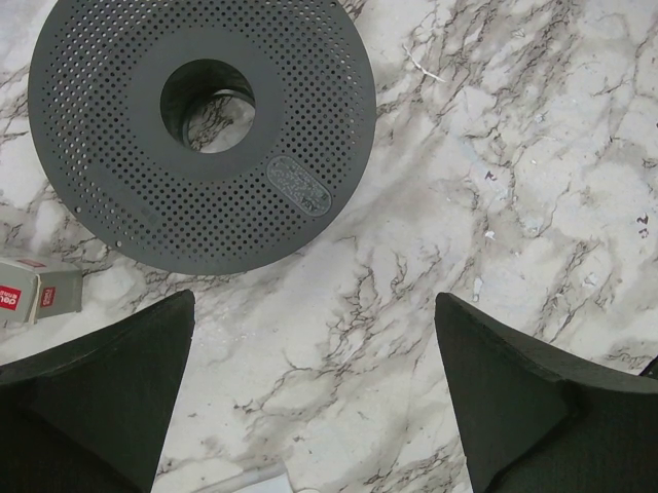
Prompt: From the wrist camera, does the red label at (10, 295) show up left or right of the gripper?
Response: Left.

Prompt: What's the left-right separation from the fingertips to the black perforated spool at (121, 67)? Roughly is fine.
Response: Left 114 millimeters.

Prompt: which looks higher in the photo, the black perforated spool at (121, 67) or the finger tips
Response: The black perforated spool at (121, 67).

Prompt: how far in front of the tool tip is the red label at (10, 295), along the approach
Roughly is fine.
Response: Approx. 53 millimeters.

